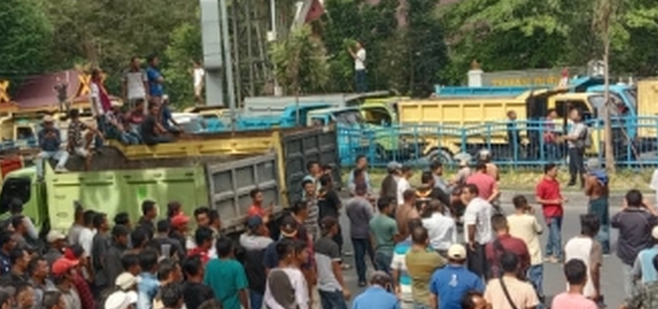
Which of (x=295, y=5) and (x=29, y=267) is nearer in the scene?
(x=29, y=267)

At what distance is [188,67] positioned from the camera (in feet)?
156

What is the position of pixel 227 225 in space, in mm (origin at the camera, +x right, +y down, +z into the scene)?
(-1277, 886, 13767)

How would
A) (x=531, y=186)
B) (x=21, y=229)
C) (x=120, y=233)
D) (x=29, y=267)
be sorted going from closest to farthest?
(x=29, y=267) < (x=120, y=233) < (x=21, y=229) < (x=531, y=186)

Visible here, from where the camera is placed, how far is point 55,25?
4913 cm

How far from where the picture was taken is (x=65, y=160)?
15.5m

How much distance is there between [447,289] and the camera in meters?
8.48

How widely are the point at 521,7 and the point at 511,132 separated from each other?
14811 mm

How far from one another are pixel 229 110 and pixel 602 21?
841 centimetres

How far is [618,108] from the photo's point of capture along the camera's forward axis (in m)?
23.0

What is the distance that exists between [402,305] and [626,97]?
14836 mm

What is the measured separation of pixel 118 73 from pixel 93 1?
3498 millimetres

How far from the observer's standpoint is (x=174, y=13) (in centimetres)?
5102

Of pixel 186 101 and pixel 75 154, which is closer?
pixel 75 154

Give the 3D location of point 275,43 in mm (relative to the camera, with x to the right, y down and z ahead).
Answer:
(-1844, -3818, 37900)

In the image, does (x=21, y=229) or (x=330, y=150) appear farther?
(x=330, y=150)

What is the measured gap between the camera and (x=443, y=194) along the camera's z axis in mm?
13150

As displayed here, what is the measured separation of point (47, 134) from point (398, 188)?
581 centimetres

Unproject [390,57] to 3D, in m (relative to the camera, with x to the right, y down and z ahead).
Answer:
(2.23, -3.55, 40.81)

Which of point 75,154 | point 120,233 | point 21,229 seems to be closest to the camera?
point 120,233

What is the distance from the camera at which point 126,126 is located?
17.0 meters

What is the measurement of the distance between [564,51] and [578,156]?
697 inches

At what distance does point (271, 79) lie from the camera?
34.8 meters
